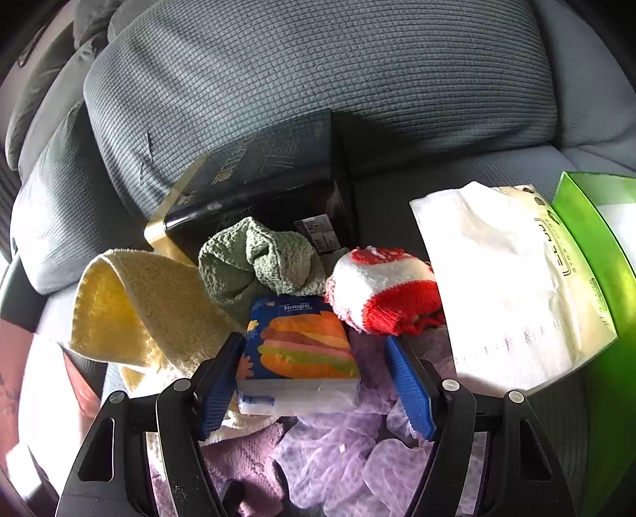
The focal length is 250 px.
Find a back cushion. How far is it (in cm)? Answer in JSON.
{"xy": [318, 72], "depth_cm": 16.0}
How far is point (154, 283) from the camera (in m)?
0.132
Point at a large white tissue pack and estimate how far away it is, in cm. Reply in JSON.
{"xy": [509, 286], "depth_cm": 8.3}
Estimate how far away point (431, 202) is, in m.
0.129
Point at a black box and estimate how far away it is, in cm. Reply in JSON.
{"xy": [270, 175], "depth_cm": 12.5}
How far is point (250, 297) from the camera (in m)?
0.141
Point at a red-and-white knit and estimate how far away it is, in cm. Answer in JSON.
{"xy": [382, 290], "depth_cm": 10.3}
